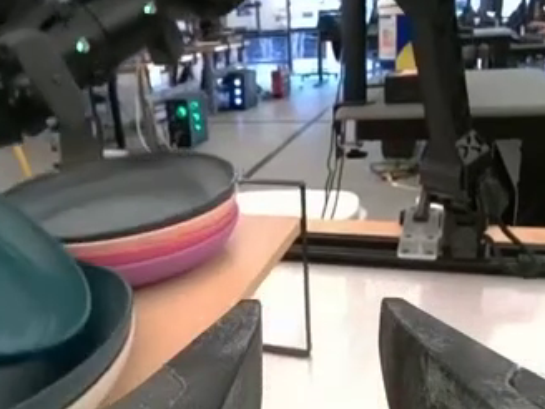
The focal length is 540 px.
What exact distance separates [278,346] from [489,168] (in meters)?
0.335

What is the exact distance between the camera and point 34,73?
0.283m

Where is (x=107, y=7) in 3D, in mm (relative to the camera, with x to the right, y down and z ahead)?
(-109, -129, 362)

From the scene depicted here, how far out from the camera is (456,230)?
2.255 feet

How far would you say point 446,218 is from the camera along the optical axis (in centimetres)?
70.4

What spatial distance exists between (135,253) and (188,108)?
4400 millimetres

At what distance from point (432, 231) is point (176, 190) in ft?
1.418

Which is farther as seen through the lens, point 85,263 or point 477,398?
point 85,263

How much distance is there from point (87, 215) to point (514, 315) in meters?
0.453

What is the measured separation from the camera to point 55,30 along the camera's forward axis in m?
0.342

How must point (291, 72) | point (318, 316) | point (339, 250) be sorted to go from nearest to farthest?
point (318, 316) → point (339, 250) → point (291, 72)

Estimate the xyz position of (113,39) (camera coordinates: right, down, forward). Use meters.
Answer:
(-0.105, -0.109, 0.364)

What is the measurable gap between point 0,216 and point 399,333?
269mm

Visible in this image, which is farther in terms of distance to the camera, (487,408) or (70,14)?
(70,14)

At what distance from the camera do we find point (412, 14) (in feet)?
1.877

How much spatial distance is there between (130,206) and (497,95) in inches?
34.26

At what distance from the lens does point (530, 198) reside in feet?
3.287

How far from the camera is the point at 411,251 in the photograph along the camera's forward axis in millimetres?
712

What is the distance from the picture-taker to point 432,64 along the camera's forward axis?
59.3 centimetres

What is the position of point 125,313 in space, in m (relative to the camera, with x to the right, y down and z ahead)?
(-0.069, 0.051, 0.250)

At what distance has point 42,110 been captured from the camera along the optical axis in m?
0.328

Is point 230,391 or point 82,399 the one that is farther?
point 82,399

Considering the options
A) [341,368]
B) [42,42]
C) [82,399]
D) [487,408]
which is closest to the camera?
[487,408]
